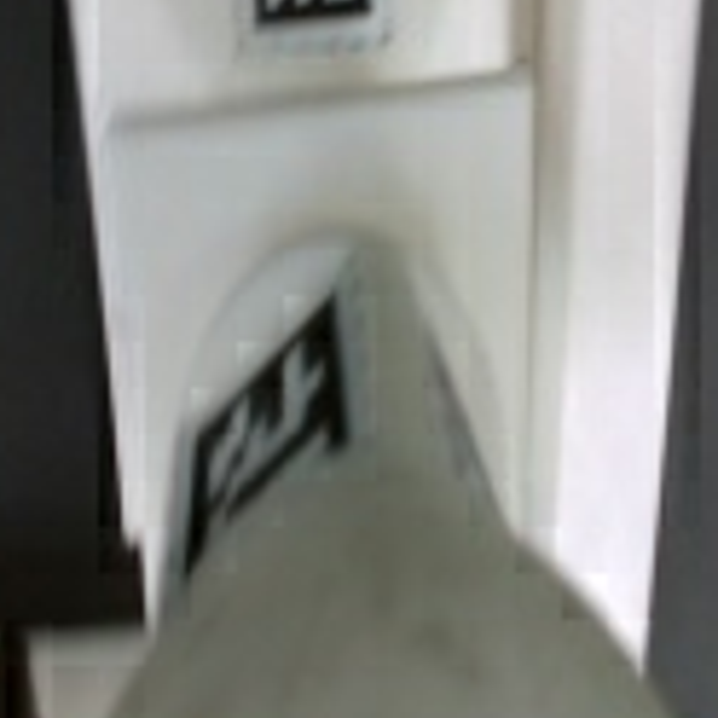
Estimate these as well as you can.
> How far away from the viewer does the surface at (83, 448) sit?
About 19.8cm from the camera.
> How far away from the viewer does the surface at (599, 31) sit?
About 15.8cm from the camera.
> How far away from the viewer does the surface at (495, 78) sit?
About 12.9cm from the camera.
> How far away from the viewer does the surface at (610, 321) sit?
About 16.9cm from the camera.
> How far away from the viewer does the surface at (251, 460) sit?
About 10.8cm from the camera.
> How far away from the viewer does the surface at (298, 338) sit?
About 11.5cm from the camera.
